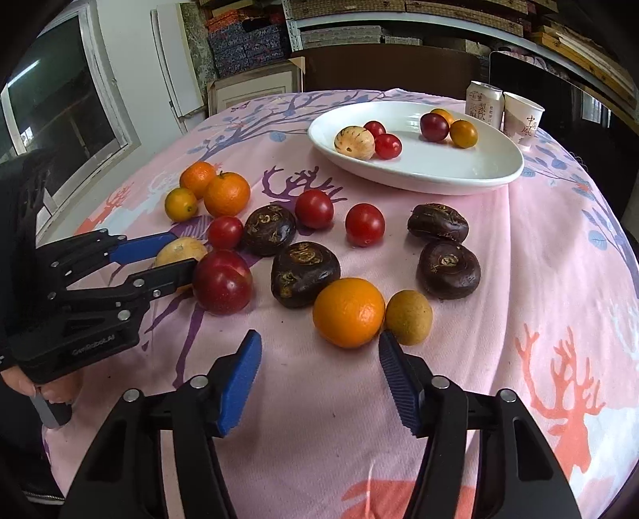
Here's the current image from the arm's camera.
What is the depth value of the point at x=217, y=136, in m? ~0.397 m
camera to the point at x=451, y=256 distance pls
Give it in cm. ~13.5 cm
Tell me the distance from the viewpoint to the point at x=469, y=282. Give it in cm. ~12.5 cm
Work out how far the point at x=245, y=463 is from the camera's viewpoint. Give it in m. ~0.092 m
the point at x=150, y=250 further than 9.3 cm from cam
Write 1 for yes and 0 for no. 1
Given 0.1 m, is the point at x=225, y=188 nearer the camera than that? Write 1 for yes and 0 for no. 0
